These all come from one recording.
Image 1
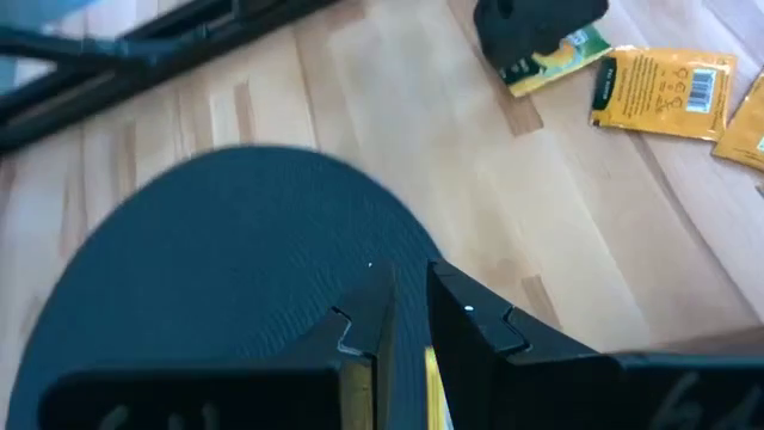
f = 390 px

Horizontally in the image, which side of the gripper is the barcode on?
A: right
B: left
A
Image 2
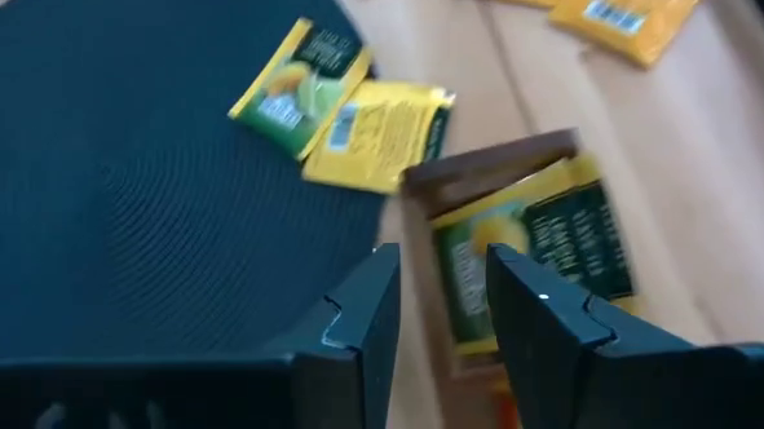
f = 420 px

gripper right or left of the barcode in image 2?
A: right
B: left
B
